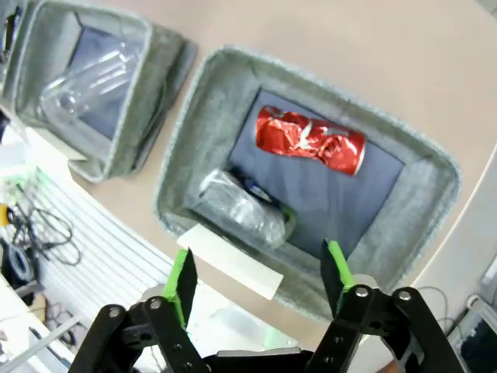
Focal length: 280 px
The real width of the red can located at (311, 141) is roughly 4.2 cm.
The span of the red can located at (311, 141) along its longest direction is 11.8 cm.
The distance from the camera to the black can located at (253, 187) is 36.5 cm.
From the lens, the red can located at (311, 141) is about 28.6 cm away.
